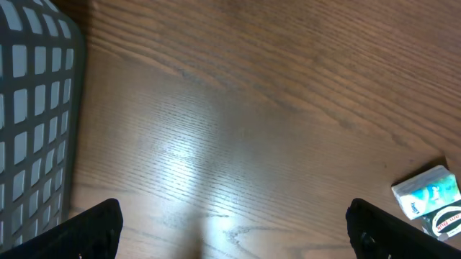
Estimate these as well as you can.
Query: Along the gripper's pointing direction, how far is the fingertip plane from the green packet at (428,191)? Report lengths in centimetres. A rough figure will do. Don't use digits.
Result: Eighteen centimetres.
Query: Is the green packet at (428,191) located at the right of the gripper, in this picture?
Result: Yep.
